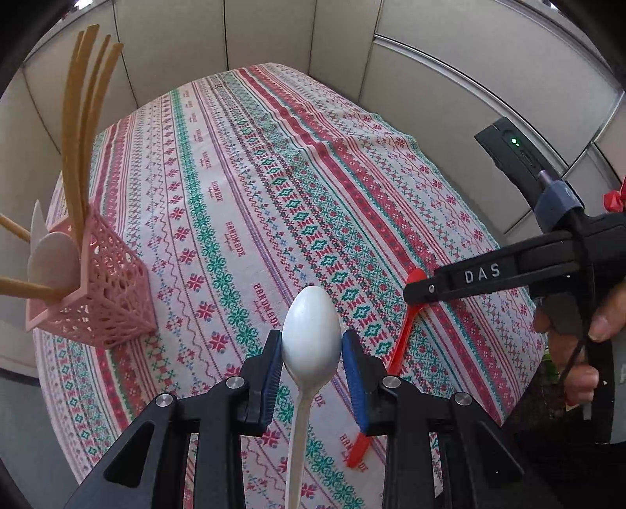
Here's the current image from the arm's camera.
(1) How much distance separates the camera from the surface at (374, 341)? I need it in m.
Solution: 0.189
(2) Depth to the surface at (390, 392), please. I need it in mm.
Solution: 67
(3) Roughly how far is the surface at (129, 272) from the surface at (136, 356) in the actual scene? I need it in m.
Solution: 0.074
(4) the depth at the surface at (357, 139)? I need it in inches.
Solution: 12.0
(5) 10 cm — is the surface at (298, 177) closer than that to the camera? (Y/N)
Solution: N
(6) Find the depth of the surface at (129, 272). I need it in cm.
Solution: 15.9
